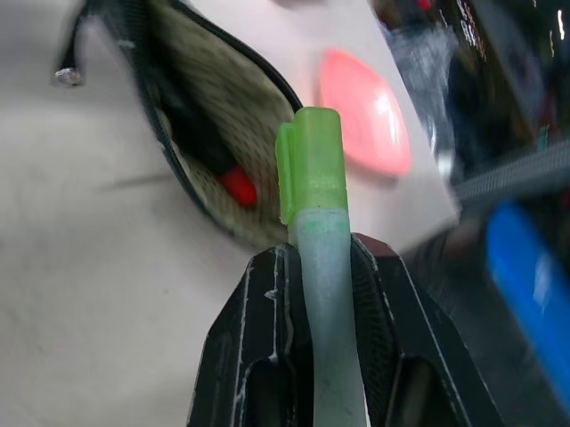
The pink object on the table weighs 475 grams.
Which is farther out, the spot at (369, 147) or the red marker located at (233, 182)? The spot at (369, 147), by depth.
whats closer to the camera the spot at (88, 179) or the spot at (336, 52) The closer one is the spot at (88, 179).
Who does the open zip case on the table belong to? I can't tell from the photo who owns it.
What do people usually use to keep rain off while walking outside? An umbrella
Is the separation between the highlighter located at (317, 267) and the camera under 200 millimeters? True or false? true
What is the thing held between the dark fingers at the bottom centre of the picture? A green-capped marker or highlighter
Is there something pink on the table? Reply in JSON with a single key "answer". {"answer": "yes"}
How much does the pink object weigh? The pink object weighs 475 grams.
